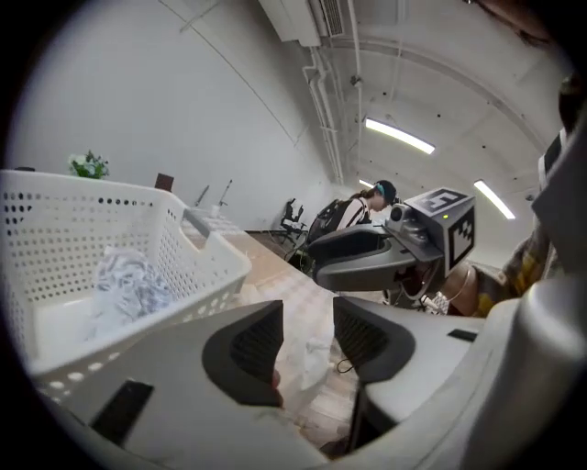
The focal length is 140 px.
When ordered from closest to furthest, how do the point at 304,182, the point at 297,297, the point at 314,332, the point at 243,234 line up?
the point at 314,332
the point at 297,297
the point at 243,234
the point at 304,182

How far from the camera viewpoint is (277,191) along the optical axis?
9.656ft

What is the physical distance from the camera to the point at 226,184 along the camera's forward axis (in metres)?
1.759

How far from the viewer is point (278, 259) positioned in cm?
69.3

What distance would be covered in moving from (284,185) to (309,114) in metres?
1.654

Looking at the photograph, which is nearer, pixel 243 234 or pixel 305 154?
pixel 243 234

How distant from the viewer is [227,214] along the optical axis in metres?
2.065

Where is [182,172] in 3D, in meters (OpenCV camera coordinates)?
(-1.308, -0.636, 1.157)

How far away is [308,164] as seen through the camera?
3.497 metres

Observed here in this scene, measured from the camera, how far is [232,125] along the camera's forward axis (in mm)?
1348

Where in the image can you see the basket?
(197, 275)

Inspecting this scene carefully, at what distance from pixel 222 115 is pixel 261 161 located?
989 mm

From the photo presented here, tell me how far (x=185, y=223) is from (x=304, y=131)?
3.014m

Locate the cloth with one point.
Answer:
(310, 360)

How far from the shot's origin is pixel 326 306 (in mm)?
509

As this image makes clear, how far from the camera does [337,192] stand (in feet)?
19.086

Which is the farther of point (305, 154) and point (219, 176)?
point (305, 154)

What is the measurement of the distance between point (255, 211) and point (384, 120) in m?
3.288

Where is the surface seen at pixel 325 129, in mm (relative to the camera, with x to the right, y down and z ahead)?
(463, -2115, 2510)
